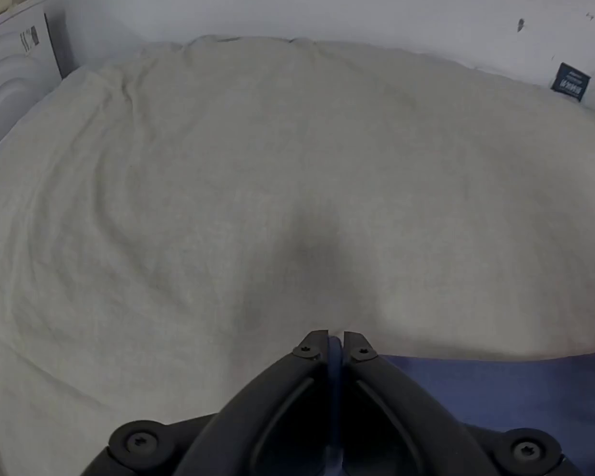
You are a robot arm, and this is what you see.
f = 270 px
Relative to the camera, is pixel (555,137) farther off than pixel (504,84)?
no
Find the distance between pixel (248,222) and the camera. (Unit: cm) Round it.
about 24 centimeters
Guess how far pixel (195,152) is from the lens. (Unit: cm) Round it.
about 30 centimeters
